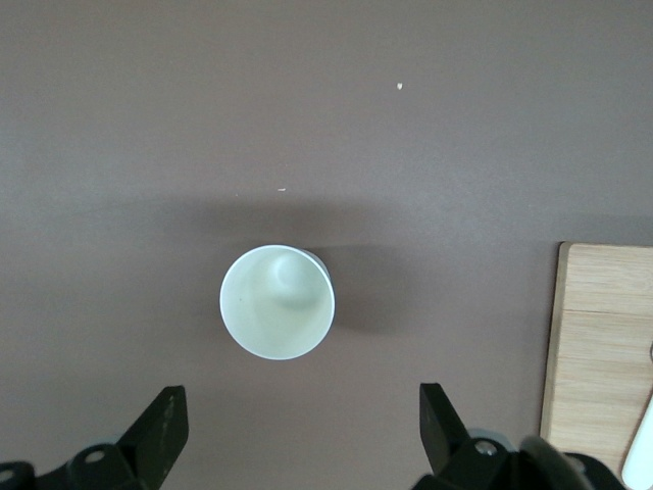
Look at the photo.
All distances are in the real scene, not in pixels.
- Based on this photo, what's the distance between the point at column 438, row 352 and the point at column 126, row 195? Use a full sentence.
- From the point at column 438, row 352 to the point at column 126, row 195 it is 30.2 cm.
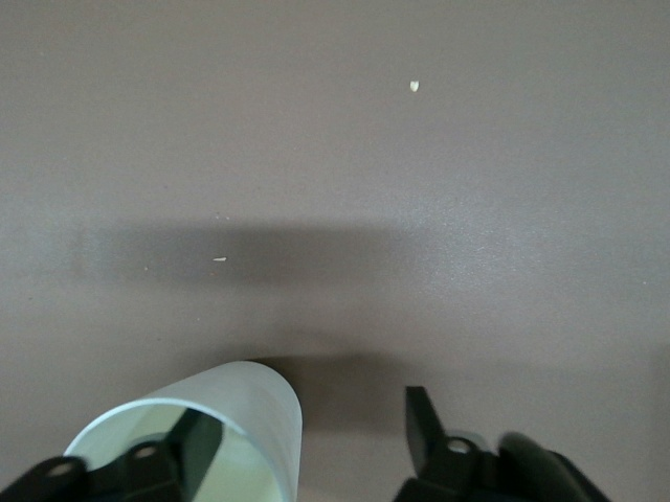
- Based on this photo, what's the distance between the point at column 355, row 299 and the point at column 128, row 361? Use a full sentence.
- From the point at column 355, row 299 to the point at column 128, row 361 it is 12.0 cm.
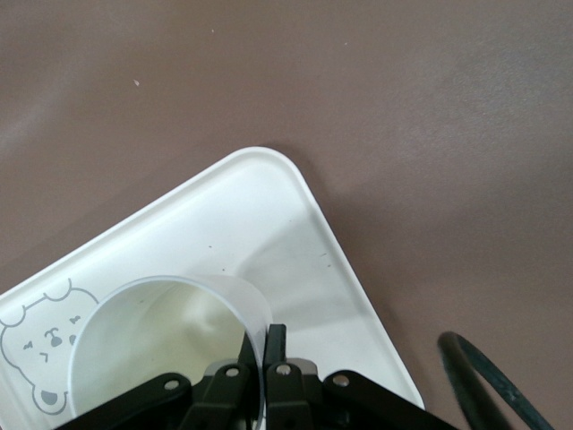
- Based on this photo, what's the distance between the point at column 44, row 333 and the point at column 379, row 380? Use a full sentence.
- From the point at column 44, row 333 to the point at column 379, row 380 it is 26.0 cm.
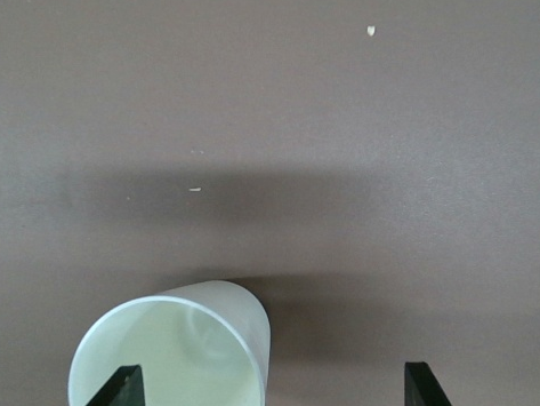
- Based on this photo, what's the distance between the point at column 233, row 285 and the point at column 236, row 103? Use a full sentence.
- From the point at column 233, row 285 to the point at column 236, row 103 it is 9.8 cm.
